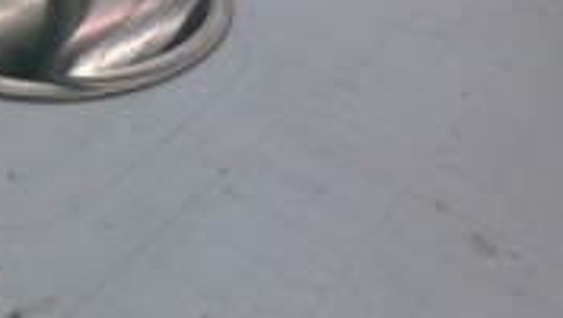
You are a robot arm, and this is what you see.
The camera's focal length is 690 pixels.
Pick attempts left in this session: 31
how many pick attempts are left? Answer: 31 pick attempts
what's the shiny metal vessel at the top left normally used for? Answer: It's normally used to hold food or drink.
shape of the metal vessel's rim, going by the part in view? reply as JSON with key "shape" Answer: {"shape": "round"}
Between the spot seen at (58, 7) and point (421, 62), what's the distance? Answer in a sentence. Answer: It's about 0.156 metres.
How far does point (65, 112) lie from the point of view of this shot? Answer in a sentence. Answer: The depth is 0.252 metres.
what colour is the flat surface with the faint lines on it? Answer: Light grey
